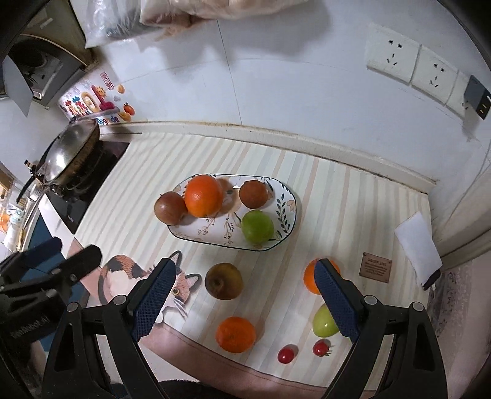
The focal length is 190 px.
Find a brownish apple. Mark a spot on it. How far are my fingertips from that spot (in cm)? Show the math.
Where the fingertips would meet: at (246, 260), depth ≈ 12.9 cm
Brownish apple: at (224, 281), depth ≈ 28.0 cm
Ahead = object depth - fingertip depth = 28.0 - 12.9 = 15.1 cm
Right of the fingertips ≈ -3.2 cm
Down from the fingertips ≈ 7.7 cm
Total distance = √(ahead² + right² + down²) = √(15.1² + (-3.2)² + 7.7²) = 17.2 cm
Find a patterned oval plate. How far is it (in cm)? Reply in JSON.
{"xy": [287, 201], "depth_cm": 36.9}
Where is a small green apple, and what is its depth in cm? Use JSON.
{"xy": [322, 321], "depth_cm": 24.0}
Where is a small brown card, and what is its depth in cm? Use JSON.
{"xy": [376, 267], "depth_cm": 29.4}
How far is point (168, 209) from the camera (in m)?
0.339
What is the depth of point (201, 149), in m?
0.507
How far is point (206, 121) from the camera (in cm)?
49.2
